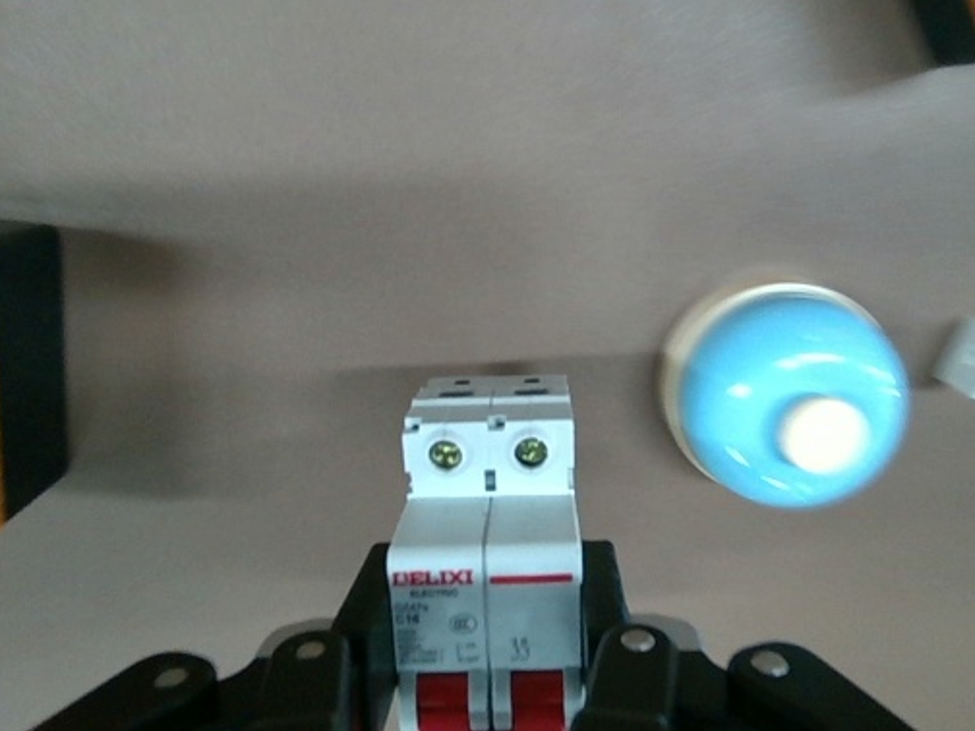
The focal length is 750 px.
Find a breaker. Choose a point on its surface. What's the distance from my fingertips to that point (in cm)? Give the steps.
Where the fingertips would meet: pixel (491, 581), depth ≈ 16.4 cm
Breaker: pixel (486, 552), depth ≈ 13.6 cm
Forward = object depth - fingertip depth = 13.6 - 16.4 = -2.8 cm
Right of the fingertips ≈ 0.1 cm
Down from the fingertips ≈ -1.5 cm
Total distance = √(forward² + right² + down²) = √((-2.8)² + 0.1² + (-1.5)²) = 3.2 cm
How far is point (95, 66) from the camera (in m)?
0.190
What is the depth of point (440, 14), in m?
0.191
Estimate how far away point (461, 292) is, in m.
0.208
